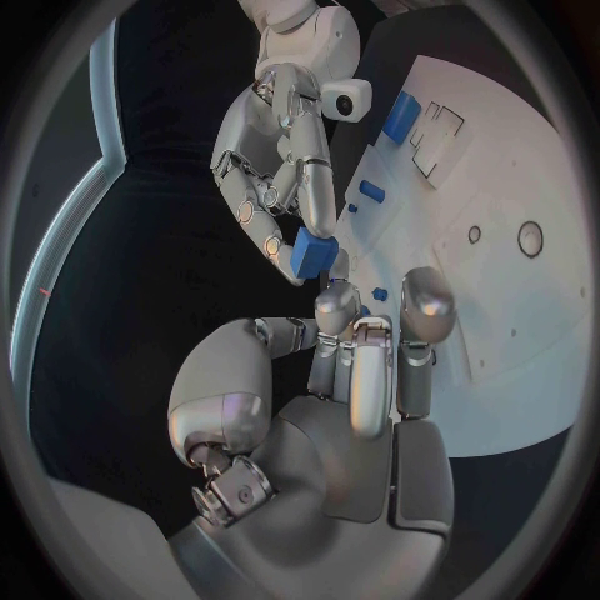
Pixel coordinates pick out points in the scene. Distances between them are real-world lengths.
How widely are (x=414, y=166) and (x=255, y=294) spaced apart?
716 mm

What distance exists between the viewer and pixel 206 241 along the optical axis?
30.88 inches

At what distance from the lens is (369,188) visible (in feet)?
0.631

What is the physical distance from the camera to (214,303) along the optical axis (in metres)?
0.706

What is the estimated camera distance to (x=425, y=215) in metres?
0.147

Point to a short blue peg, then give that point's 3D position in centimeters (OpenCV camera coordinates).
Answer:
(370, 190), at (8.9, -11.5, 19.4)

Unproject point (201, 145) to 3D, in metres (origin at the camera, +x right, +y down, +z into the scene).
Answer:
(-0.695, -0.865, 0.876)

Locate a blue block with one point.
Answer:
(400, 115)

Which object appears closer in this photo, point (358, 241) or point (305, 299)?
point (358, 241)

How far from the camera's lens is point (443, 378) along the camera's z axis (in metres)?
0.107

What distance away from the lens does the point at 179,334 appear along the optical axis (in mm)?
618

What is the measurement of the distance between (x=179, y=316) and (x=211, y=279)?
0.673 feet

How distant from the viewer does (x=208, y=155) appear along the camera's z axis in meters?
0.924

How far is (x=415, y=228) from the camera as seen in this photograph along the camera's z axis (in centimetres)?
16.1

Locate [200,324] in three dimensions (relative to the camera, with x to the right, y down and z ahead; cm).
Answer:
(-43.8, 8.2, 66.0)

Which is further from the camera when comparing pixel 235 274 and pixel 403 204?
pixel 235 274

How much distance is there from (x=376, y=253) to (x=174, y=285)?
0.837 m

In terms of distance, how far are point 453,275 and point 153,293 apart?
98.5cm

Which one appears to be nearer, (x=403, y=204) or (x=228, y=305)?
(x=403, y=204)
